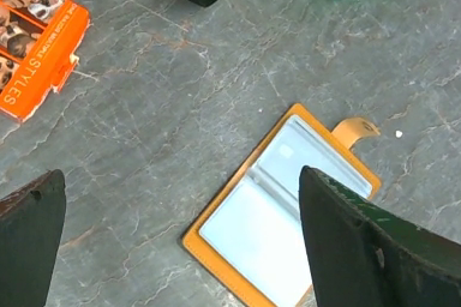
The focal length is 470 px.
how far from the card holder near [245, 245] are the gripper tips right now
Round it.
23 centimetres
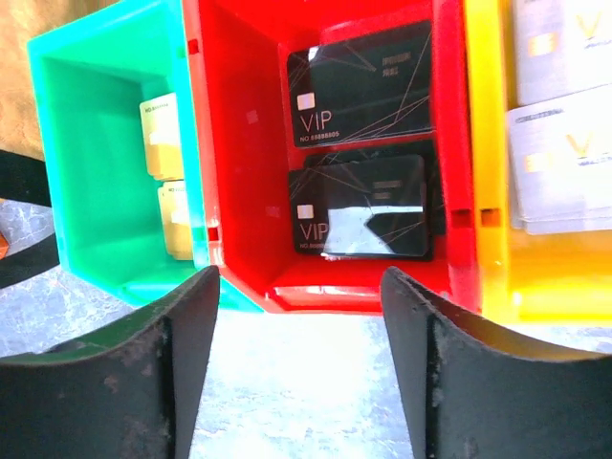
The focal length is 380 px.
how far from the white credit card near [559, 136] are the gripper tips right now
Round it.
14 centimetres
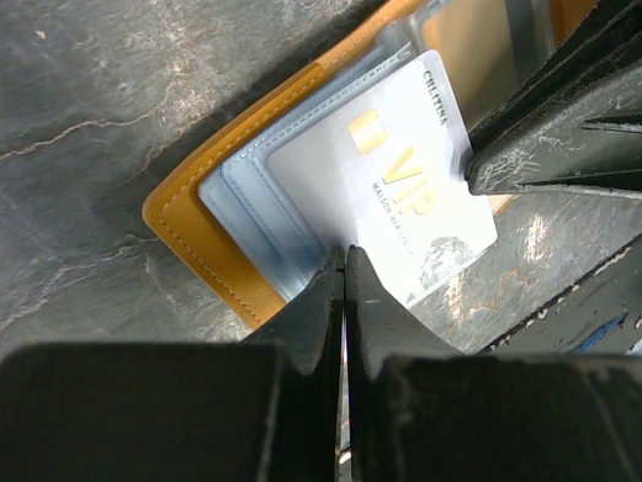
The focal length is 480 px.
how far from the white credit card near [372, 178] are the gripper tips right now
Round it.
3 centimetres
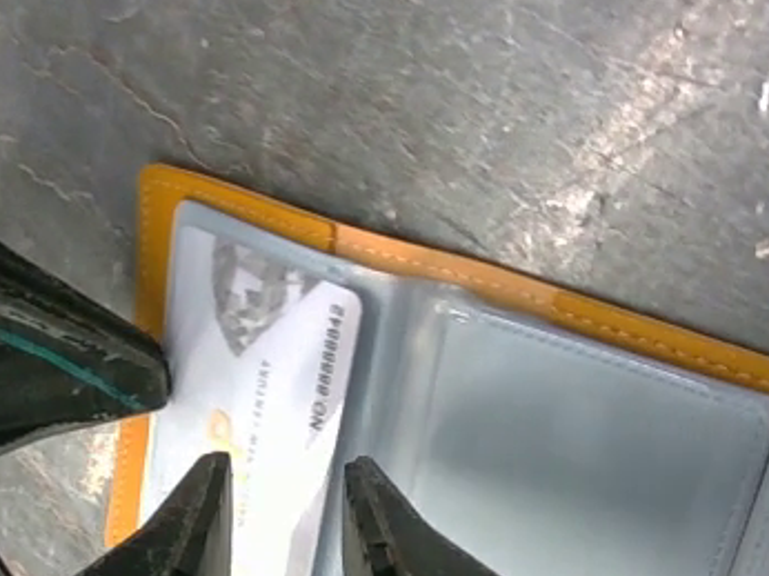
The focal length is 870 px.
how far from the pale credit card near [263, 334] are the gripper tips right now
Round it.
4 centimetres
